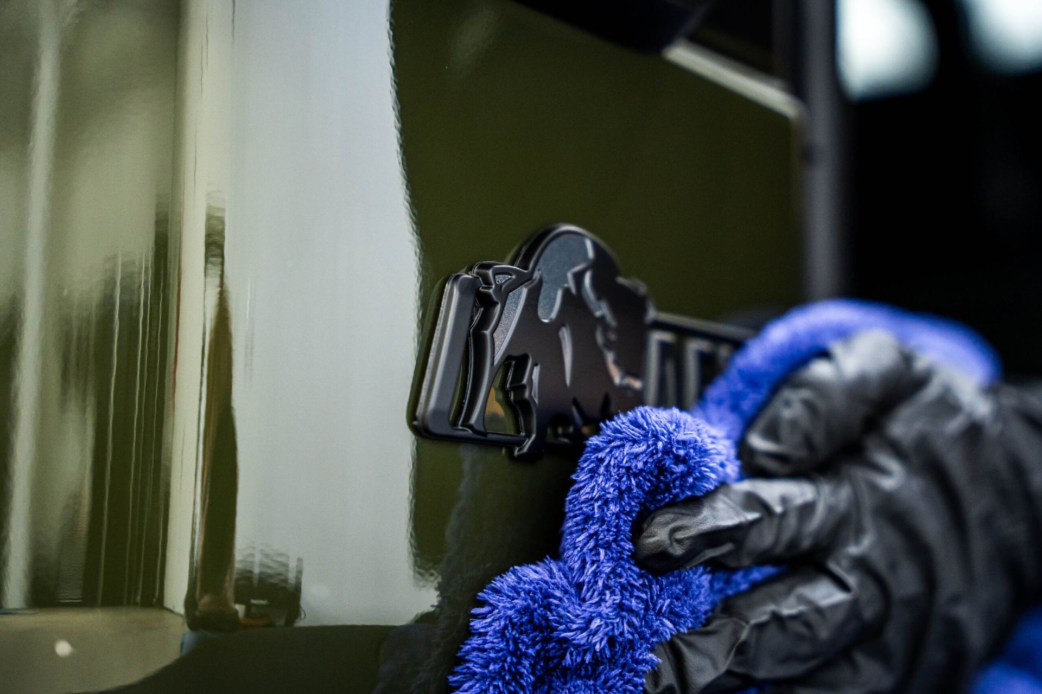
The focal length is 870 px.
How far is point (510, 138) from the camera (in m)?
0.282
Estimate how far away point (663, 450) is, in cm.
25.9
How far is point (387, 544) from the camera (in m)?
0.246
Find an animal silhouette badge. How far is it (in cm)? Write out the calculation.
Pixel: (557, 347)
Endpoints: (425, 368), (741, 331)
Span in the image = sqrt((741 - 425)**2 + (368 - 331)**2) = 318 px
True span ~ 10.0 cm
Distance from the camera = focal length * true span / span in the image = 870 * 10.0 / 318 = 27.4 cm
